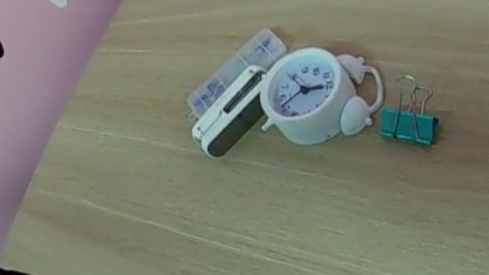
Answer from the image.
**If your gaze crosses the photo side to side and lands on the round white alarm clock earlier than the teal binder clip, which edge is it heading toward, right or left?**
Right.

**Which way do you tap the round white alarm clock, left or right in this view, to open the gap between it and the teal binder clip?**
Left.

